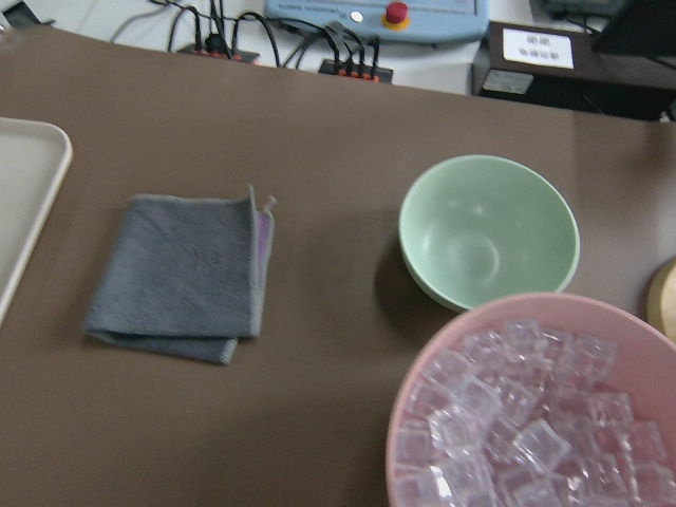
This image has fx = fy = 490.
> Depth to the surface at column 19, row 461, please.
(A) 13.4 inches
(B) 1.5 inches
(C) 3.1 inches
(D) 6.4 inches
A
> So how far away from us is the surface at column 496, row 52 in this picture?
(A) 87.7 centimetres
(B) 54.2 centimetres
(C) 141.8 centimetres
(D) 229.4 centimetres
B
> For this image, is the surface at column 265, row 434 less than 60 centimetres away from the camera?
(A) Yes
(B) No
A
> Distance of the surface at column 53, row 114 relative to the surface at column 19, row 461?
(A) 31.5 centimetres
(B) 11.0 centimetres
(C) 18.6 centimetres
A
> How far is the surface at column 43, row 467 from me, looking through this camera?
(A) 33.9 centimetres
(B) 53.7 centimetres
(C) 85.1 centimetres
A
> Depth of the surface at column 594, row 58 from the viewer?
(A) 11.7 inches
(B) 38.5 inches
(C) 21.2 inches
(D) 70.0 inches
C
